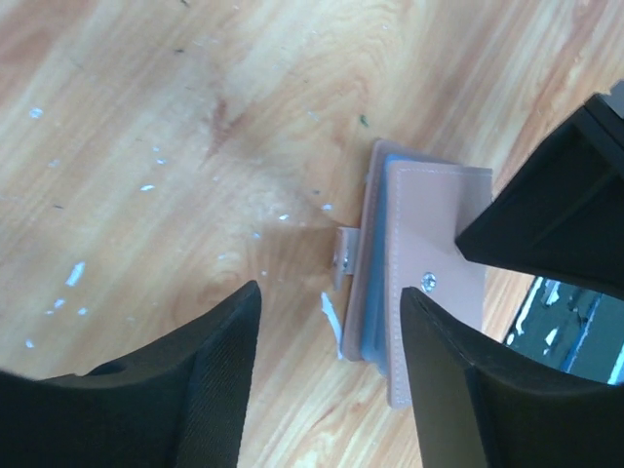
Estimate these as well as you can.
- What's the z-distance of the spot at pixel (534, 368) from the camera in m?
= 0.075
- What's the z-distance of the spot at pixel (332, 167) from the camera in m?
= 0.190
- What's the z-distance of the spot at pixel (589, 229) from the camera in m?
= 0.142
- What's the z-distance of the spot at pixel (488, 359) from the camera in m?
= 0.080
